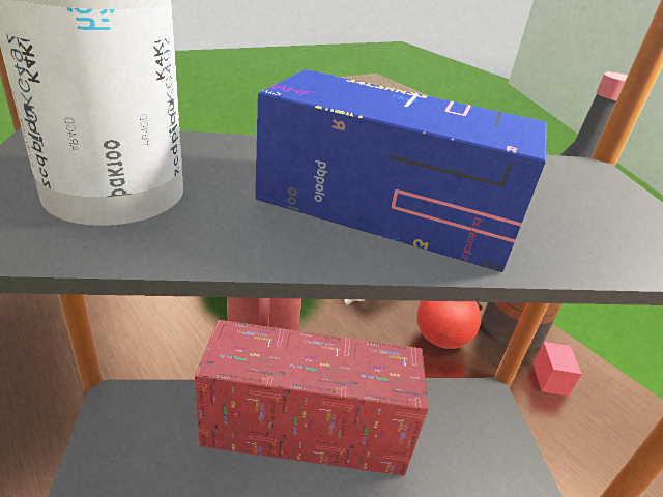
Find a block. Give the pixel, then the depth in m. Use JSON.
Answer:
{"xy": [556, 369], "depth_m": 0.497}

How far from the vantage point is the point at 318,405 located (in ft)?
1.206

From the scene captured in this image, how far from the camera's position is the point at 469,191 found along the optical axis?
216 millimetres

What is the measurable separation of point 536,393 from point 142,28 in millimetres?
494

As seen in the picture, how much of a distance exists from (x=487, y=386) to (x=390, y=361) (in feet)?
0.541

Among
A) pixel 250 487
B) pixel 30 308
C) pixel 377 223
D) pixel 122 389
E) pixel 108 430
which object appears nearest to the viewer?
pixel 377 223

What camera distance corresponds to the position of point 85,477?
14.93 inches

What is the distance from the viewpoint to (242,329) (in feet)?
1.328

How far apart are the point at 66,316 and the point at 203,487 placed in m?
0.177

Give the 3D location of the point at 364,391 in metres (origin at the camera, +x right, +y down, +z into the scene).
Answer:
(0.024, 0.108, 0.365)

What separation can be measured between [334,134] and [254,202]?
2.41 inches

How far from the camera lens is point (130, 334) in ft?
1.698

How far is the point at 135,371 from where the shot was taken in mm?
479

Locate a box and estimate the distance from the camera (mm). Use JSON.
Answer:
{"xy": [311, 398], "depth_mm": 364}

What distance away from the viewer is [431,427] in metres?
0.453

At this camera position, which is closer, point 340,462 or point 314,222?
point 314,222

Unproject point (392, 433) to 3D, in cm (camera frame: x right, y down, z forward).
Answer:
(4.7, 14.4, 37.9)

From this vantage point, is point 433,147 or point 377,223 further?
point 377,223

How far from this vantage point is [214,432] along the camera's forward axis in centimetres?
39.7
